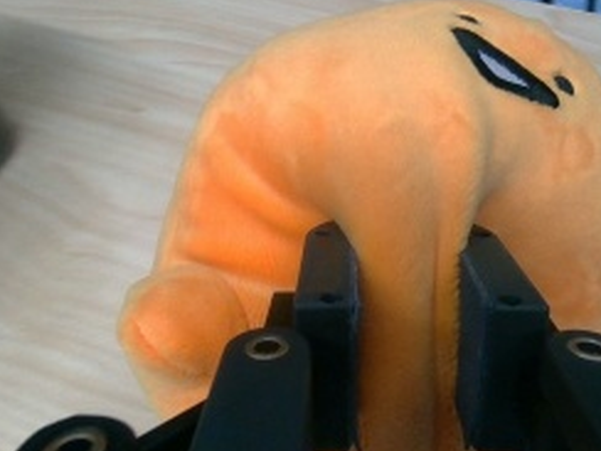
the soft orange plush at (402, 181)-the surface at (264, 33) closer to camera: The soft orange plush at (402, 181).
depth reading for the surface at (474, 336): 80 mm.
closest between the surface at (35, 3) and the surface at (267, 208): The surface at (267, 208).
